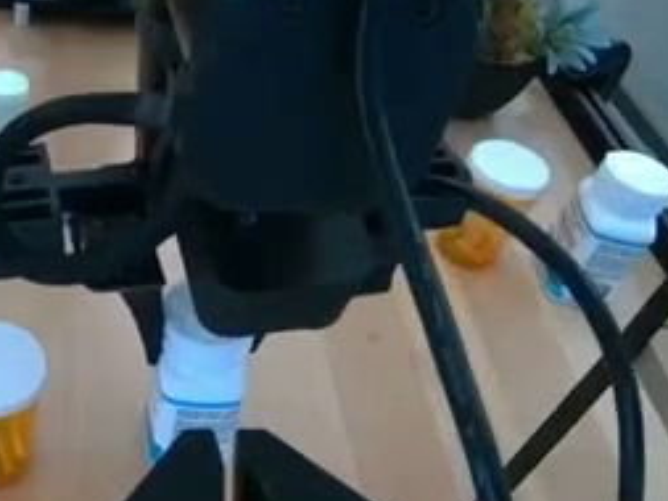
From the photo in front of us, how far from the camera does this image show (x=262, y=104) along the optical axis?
0.184 metres

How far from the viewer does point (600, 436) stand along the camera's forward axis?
1.579ft

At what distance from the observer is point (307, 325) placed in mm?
265

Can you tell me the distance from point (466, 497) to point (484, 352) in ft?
0.338

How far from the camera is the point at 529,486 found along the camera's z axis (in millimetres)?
442

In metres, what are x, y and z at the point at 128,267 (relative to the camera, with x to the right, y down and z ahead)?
(-0.070, 0.005, 0.286)

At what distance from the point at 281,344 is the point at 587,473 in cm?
16.6

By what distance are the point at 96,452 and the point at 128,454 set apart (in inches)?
0.59

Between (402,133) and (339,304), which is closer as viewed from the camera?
(402,133)

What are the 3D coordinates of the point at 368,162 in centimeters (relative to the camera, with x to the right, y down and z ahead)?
(0.6, -1.9, 20.0)

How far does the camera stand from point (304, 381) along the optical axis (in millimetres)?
449

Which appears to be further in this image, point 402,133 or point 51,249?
point 51,249

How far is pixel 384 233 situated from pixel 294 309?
1.32 inches

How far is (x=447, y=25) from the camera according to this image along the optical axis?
187 millimetres

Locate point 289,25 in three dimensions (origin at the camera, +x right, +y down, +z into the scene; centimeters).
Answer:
(-1.0, -4.5, 17.7)

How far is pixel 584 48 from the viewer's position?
0.639m

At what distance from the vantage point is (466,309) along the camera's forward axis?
1.730ft

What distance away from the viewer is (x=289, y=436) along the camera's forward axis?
16.47 inches

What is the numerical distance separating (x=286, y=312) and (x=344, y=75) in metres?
0.089

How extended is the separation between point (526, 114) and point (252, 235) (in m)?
0.510
